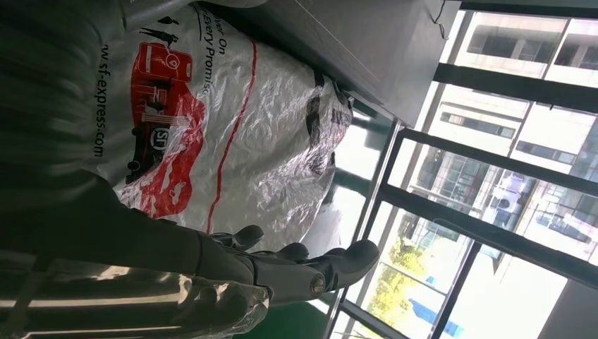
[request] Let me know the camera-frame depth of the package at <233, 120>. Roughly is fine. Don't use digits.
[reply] Twenty-eight centimetres
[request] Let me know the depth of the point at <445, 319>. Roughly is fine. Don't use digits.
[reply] Two hundred seventy-six centimetres
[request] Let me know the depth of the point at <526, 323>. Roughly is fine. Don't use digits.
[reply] Two hundred thirty-eight centimetres
